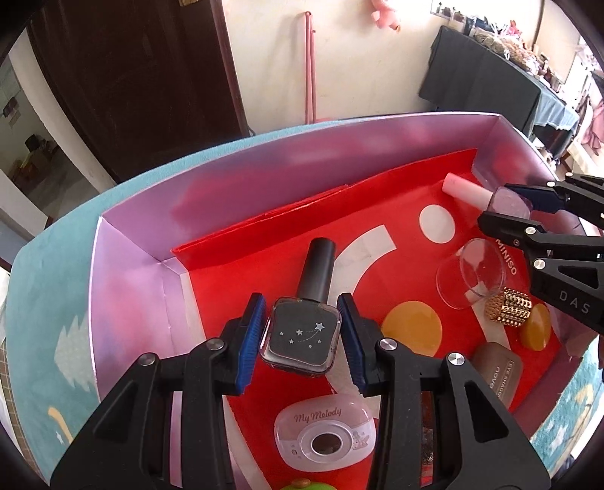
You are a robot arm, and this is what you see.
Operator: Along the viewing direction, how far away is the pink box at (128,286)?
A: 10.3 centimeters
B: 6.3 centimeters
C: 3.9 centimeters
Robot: A
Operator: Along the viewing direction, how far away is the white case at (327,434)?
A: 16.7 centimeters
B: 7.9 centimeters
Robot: B
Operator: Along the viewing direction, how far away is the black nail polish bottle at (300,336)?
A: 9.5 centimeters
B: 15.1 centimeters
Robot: A
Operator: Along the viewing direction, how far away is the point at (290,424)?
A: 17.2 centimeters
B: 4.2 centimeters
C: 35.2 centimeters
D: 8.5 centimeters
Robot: D
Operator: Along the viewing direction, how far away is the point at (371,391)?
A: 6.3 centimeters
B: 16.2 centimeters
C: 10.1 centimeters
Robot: A
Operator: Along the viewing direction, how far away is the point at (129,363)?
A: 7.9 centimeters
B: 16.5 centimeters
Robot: A
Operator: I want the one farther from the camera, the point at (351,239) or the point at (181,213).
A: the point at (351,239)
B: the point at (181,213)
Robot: A
